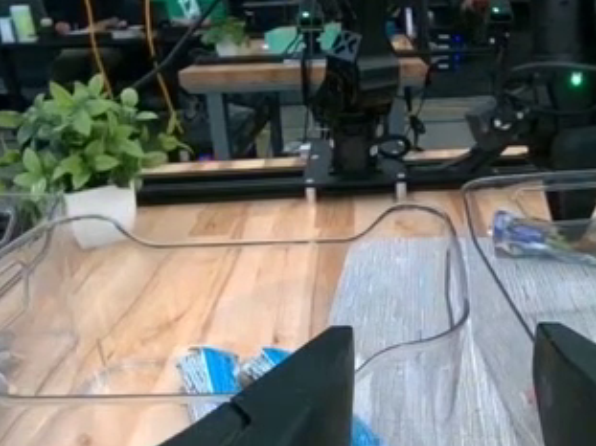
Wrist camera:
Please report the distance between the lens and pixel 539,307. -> Seen from the camera, pixel 539,307 lies at a depth of 46.3 centimetres.
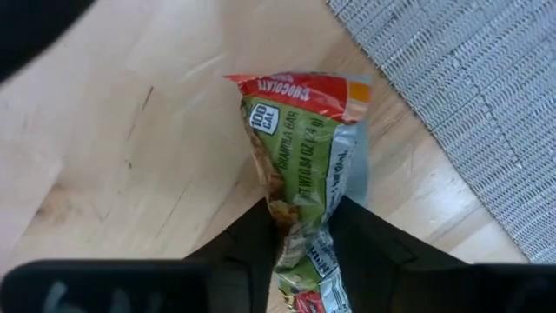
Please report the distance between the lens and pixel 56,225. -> Seen from the camera, pixel 56,225 lies at a depth of 12.4 centimetres.
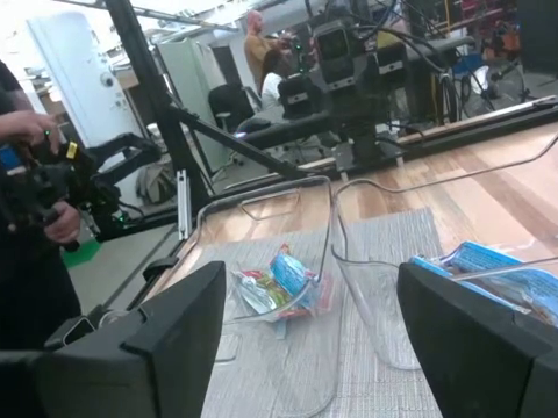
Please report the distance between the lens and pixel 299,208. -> Seen from the camera, pixel 299,208 lies at a depth of 68.8 centimetres.
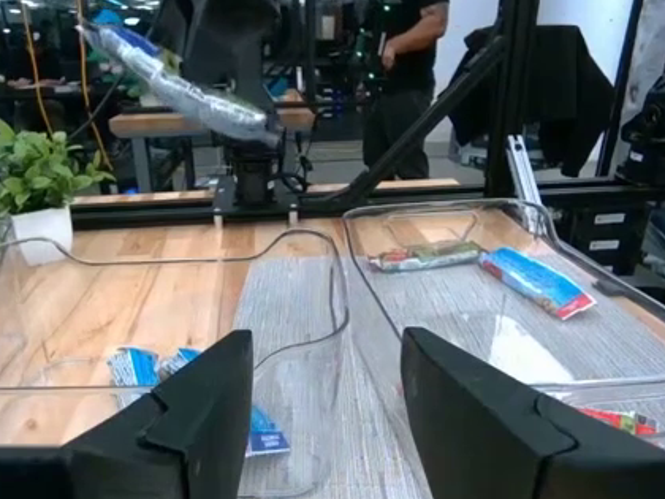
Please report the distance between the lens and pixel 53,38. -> Seen from the camera, pixel 53,38 lies at a depth of 369.5 centimetres.
